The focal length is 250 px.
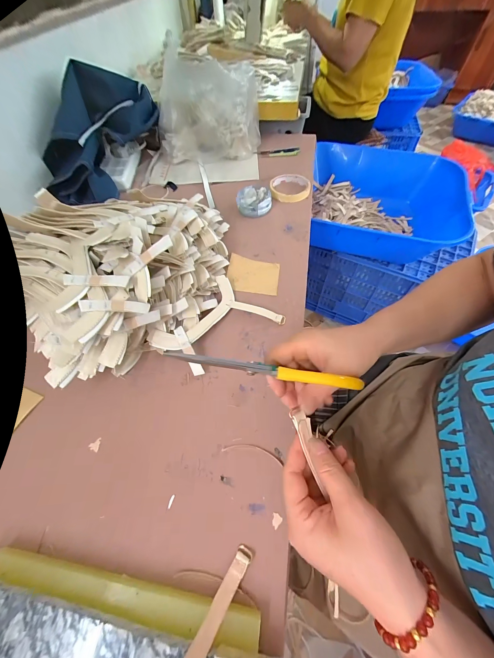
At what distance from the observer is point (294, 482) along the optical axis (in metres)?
0.213

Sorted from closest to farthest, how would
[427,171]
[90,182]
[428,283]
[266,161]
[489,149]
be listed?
1. [428,283]
2. [90,182]
3. [266,161]
4. [427,171]
5. [489,149]

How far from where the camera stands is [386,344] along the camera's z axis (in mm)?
257

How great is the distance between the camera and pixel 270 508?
0.869 ft

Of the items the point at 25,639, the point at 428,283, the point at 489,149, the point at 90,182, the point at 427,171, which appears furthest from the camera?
the point at 489,149

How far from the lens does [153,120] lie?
624 mm

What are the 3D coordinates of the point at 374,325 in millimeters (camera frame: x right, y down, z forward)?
(135, -4, 267)

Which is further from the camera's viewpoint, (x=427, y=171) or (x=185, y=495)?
(x=427, y=171)

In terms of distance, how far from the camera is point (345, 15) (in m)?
0.730

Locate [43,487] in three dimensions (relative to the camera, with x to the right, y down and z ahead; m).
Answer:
(-0.224, 0.175, 0.277)

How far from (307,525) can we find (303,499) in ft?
0.059

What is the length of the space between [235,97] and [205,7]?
0.916 m

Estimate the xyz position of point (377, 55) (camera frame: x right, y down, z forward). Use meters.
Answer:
(0.419, -0.877, 0.807)

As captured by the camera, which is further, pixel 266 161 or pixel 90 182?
pixel 266 161

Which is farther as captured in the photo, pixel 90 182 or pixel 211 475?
pixel 90 182

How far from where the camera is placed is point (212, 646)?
195mm

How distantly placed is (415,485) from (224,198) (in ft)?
1.974

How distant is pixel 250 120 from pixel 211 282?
502 millimetres

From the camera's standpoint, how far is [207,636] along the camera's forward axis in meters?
0.198

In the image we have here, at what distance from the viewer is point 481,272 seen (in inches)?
11.43

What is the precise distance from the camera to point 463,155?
1711mm

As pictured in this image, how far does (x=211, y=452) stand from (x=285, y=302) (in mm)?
243

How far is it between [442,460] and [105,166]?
0.806 meters
